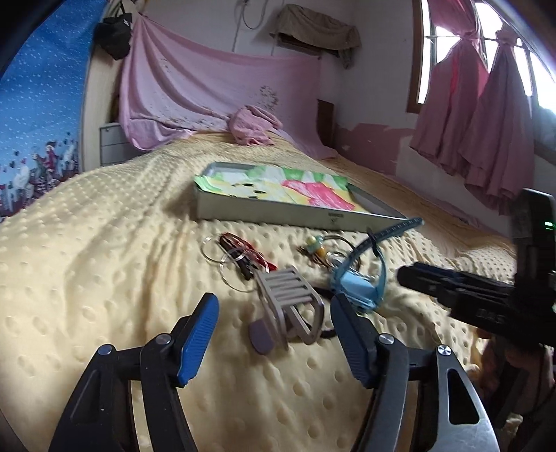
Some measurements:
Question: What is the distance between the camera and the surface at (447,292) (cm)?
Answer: Approximately 11.2 centimetres.

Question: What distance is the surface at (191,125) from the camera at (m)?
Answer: Approximately 1.139 metres.

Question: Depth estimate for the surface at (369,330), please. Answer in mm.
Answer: Approximately 78 millimetres.

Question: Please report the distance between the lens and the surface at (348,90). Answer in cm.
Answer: Approximately 148.6 centimetres.

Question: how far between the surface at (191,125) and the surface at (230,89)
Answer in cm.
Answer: Approximately 53.7 centimetres.

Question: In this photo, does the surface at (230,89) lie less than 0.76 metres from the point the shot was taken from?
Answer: No.

